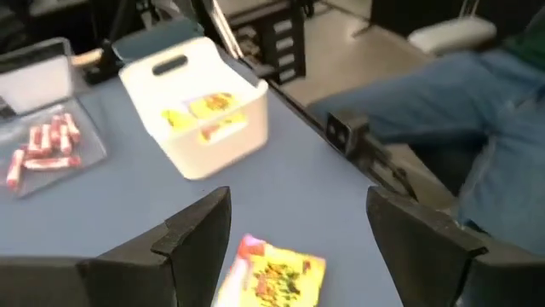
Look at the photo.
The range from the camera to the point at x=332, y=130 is 12.6 inches.
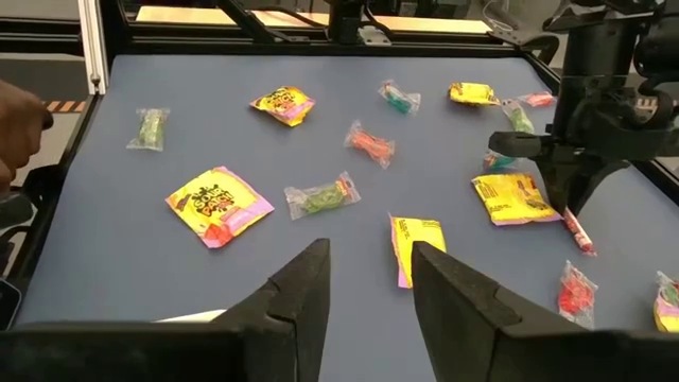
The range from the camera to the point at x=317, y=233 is 13.6 inches.
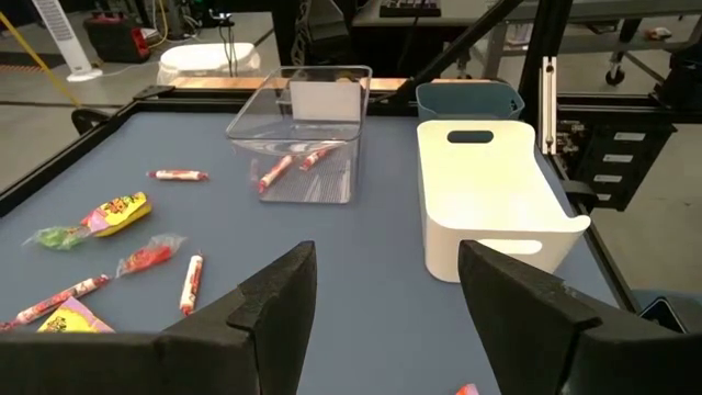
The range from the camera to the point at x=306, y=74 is 22.5 inches.
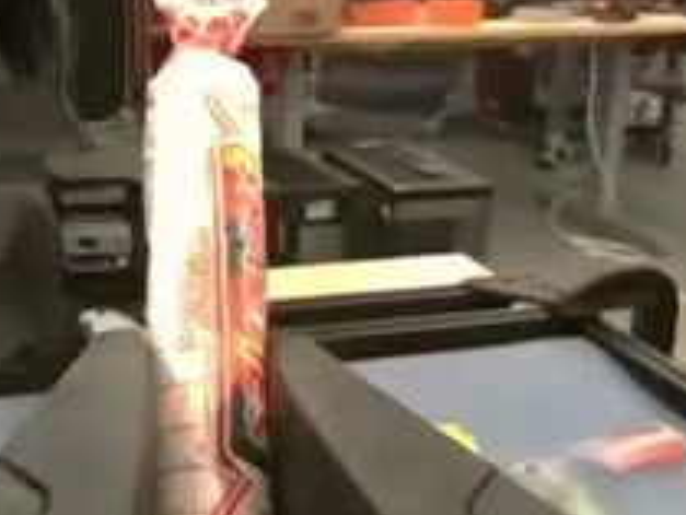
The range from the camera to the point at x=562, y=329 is 31.0 inches.
